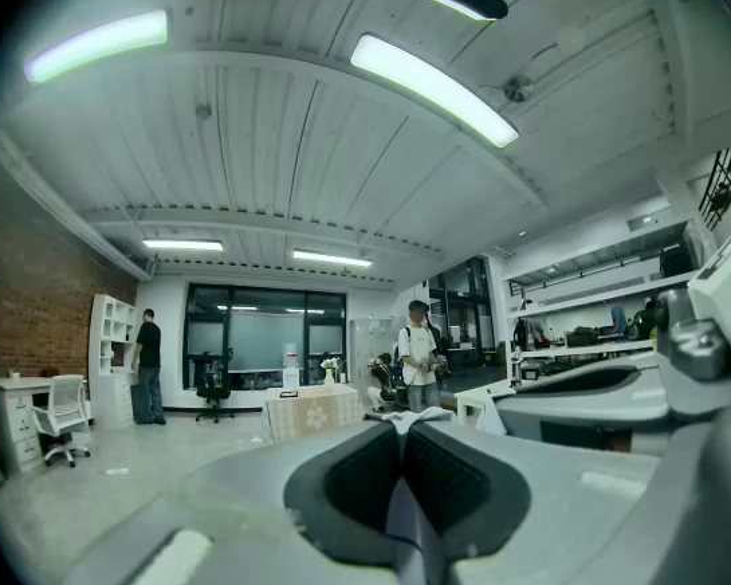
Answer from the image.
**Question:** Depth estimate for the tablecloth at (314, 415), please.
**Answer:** Approximately 1.48 m.

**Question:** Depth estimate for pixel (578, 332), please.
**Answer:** Approximately 1.27 m.

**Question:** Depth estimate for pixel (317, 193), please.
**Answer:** Approximately 2.22 m.

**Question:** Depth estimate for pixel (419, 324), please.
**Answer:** Approximately 2.19 m.

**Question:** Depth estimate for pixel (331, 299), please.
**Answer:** Approximately 4.80 m.

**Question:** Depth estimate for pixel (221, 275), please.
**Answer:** Approximately 3.83 m.

